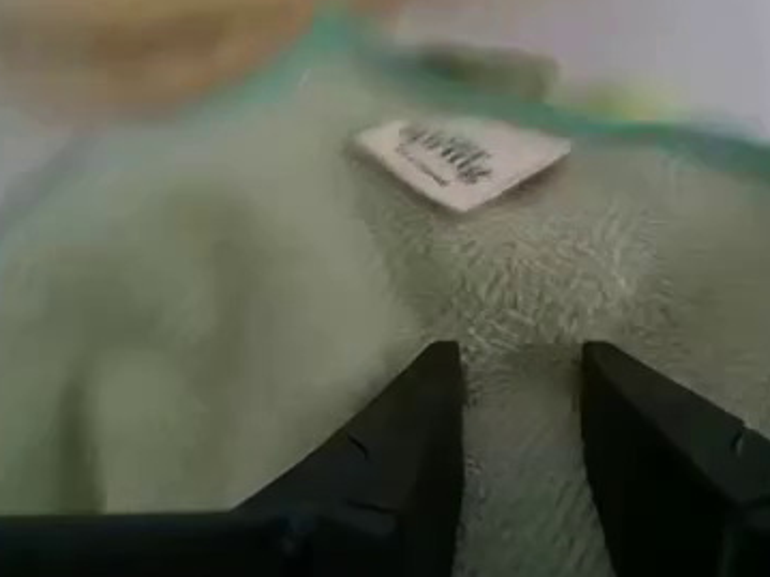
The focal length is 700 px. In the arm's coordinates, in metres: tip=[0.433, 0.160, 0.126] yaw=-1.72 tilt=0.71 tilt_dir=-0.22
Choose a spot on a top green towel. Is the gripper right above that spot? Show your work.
Top green towel: at (472, 271)
Where the gripper would land: (526, 371)
Gap right in the picture ~ -0.008 m
Gap up in the picture ~ 0.017 m
Picture right, in the arm's axes = (cos(yaw), sin(yaw)) = (cos(-1.72), sin(-1.72)) = (-0.149, -0.989)
Picture up, in the arm's axes = (-sin(yaw), cos(yaw)) = (0.989, -0.149)
Move = gap right * picture right + gap up * picture up = -0.008 * (-0.149, -0.989) + 0.017 * (0.989, -0.149) = (0.018, 0.005) m
Target = tip + move = (0.433, 0.160) + (0.018, 0.005) = (0.451, 0.165) m
Length of the move = sqrt(0.018**2 + 0.005**2) = 0.019 m
Lined up (within 0.02 m)? 0.019 < 0.02, so yes
